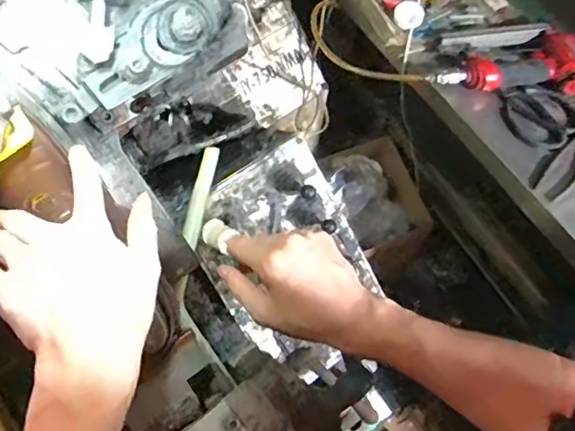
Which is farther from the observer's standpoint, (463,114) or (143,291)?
(463,114)

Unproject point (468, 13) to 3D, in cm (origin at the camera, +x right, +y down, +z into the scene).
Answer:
(31.7, -35.9, 97.0)

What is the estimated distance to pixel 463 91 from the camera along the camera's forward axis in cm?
88.7

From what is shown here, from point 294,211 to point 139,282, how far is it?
482mm

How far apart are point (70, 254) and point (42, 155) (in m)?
0.115

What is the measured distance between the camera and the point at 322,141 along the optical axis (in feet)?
5.604

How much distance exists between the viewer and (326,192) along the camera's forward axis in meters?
0.869

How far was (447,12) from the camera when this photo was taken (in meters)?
0.961

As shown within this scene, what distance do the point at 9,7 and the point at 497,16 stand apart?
2.745 ft

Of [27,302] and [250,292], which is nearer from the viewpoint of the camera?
[27,302]

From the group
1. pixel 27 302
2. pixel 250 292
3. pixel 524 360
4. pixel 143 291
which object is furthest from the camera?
pixel 250 292

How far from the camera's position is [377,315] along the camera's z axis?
46.2cm

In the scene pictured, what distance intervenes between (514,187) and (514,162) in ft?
0.126

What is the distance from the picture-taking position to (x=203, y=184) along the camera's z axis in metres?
0.632

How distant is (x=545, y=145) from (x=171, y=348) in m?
0.674

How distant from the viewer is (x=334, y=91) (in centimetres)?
161.5

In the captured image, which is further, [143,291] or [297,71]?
[297,71]

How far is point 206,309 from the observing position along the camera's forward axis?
0.739 metres

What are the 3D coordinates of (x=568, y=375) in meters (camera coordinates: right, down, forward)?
(0.208, 0.119, 0.435)

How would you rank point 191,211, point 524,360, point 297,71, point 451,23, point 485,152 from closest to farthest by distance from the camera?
point 524,360, point 191,211, point 485,152, point 451,23, point 297,71

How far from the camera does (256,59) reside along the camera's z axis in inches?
41.18

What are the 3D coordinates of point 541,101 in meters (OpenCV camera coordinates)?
(0.400, -0.184, 0.890)

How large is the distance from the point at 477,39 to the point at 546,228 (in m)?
0.333
